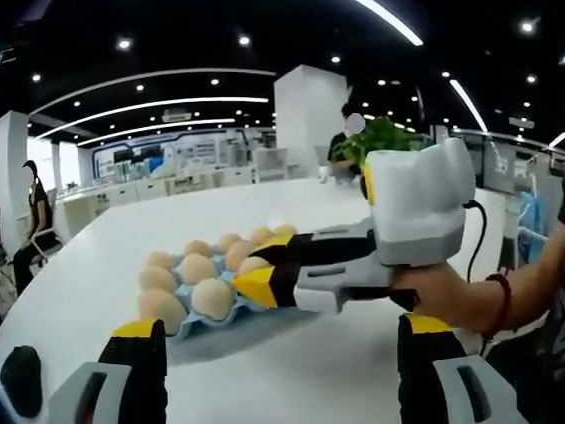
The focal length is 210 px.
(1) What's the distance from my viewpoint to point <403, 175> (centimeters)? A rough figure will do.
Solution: 10 cm
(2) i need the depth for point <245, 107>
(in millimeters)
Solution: 5528 mm
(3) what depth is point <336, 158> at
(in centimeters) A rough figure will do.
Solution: 101 cm
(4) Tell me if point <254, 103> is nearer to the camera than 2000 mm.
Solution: no
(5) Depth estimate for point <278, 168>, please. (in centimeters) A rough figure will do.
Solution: 336 cm
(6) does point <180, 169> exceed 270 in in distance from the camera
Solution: no
